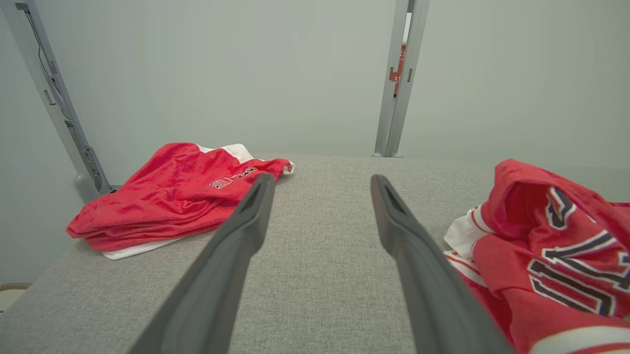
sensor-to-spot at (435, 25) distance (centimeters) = 60
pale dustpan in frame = Nope
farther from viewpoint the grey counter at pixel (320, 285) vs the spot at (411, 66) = spot at (411, 66)
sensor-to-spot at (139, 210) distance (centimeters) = 25
